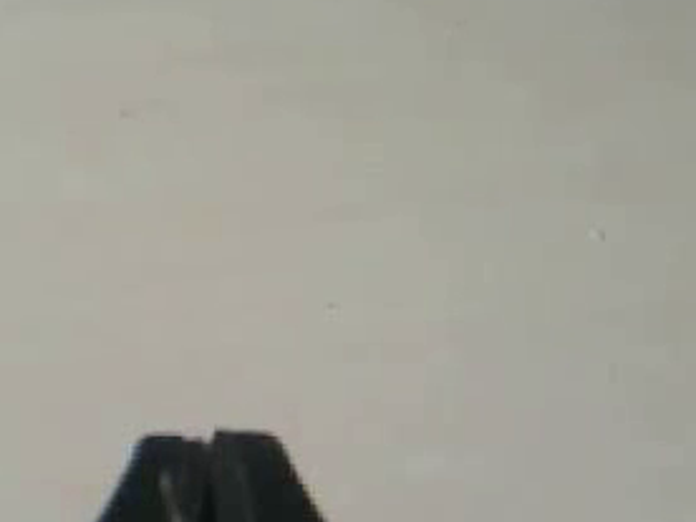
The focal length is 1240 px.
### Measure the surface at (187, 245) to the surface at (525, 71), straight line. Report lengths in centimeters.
Approx. 18 cm

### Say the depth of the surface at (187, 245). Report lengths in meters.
Approx. 0.43 m

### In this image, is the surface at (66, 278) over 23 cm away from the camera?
Yes

